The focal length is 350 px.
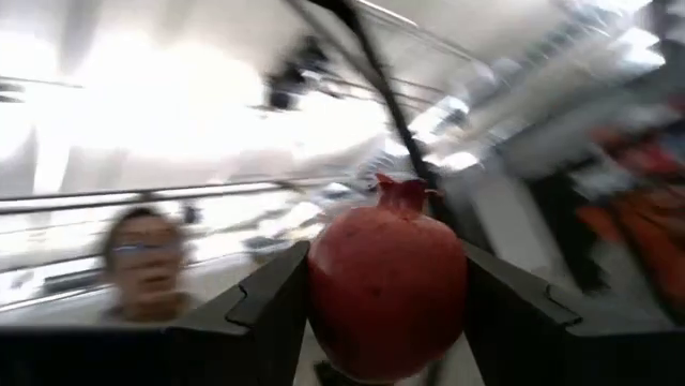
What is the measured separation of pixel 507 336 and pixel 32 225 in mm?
4063

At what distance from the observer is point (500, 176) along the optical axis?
4.51 meters

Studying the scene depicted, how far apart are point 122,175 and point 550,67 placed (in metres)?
4.46

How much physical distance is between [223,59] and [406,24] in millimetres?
1602

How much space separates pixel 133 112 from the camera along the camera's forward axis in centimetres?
254.9

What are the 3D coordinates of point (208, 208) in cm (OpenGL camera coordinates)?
(-153.9, -16.2, -389.9)

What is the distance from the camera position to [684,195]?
1806 mm

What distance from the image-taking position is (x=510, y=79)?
3.91 metres

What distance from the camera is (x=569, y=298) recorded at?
6.6 cm

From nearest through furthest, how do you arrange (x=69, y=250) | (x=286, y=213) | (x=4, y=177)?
(x=4, y=177) < (x=69, y=250) < (x=286, y=213)

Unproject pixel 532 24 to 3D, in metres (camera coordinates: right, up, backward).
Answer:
(1.824, 1.644, -3.306)

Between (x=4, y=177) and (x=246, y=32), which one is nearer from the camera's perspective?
(x=246, y=32)

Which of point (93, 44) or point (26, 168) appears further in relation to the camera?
point (26, 168)

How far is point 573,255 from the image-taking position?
123.48 inches

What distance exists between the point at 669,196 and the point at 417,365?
8.262 feet

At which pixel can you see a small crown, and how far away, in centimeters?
(399, 193), 9.9 centimeters

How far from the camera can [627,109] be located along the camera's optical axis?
347.3cm

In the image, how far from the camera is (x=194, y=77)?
8.211ft
